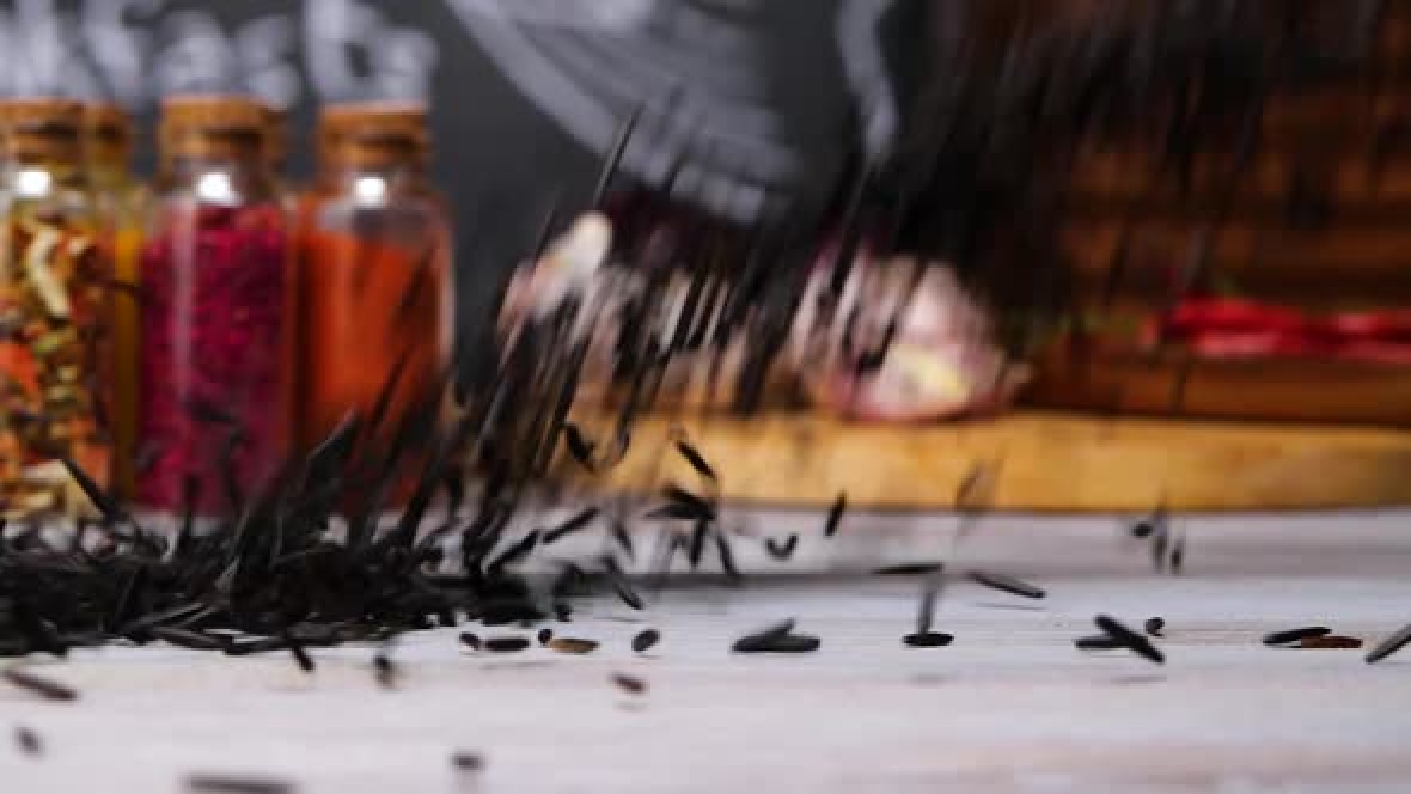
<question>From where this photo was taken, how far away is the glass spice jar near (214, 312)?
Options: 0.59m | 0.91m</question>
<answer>0.59m</answer>
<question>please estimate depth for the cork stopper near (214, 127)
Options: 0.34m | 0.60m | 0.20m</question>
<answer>0.60m</answer>
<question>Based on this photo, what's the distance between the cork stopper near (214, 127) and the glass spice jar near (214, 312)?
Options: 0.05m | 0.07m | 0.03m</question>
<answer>0.05m</answer>
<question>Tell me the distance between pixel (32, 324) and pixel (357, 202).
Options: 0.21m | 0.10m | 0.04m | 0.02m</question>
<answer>0.10m</answer>
